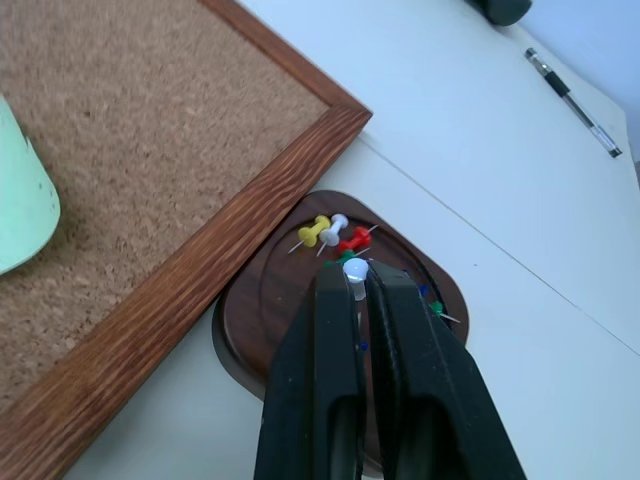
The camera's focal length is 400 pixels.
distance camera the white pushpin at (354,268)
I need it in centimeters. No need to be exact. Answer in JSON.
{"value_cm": 10}
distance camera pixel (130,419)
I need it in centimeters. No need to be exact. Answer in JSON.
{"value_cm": 10}
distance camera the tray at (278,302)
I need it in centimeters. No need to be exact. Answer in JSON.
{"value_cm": 13}
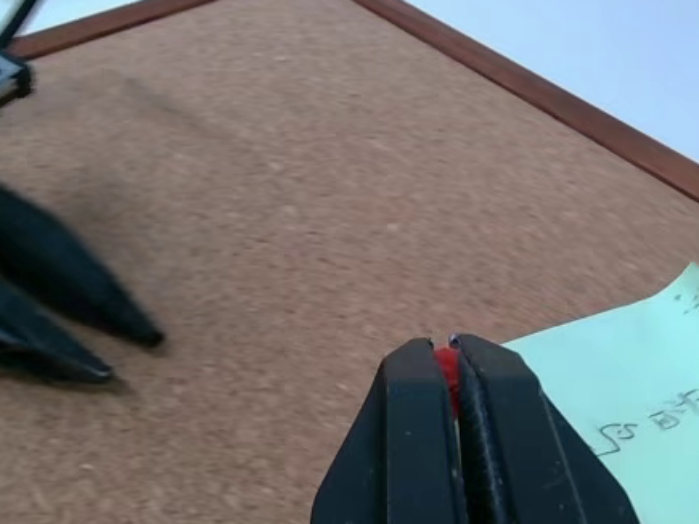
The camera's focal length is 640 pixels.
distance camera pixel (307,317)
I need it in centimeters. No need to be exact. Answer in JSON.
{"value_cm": 19}
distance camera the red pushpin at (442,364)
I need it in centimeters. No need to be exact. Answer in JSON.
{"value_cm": 9}
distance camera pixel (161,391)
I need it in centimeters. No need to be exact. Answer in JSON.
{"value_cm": 17}
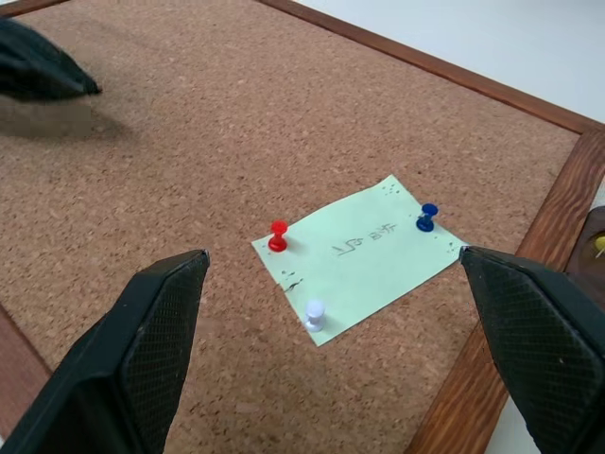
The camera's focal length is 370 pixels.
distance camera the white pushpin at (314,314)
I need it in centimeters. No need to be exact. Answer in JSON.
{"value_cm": 12}
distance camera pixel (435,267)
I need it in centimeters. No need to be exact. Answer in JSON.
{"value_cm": 15}
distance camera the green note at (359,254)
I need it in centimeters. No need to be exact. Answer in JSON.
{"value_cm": 15}
